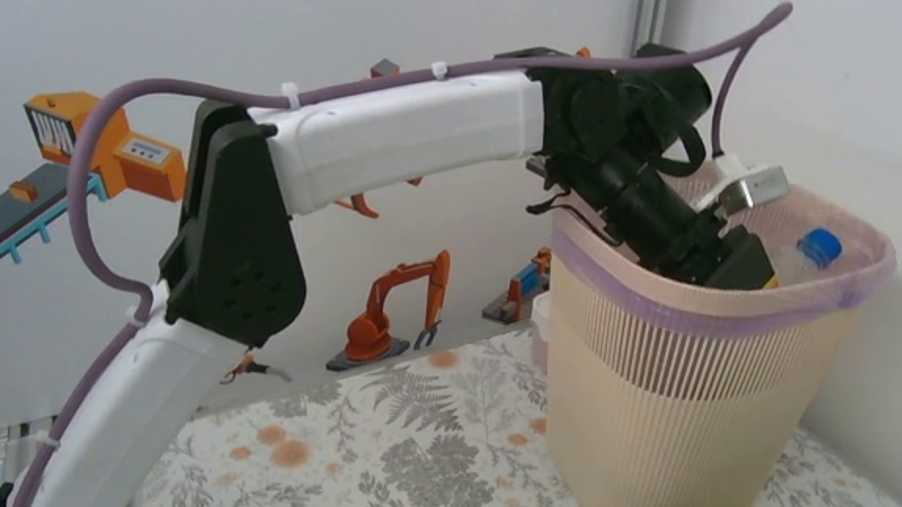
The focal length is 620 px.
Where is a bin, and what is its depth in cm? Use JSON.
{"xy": [681, 385], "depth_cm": 47.3}
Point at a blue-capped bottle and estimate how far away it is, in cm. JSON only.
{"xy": [800, 264], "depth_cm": 54.1}
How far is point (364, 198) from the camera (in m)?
0.763
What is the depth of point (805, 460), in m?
0.709
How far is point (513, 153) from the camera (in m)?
0.422
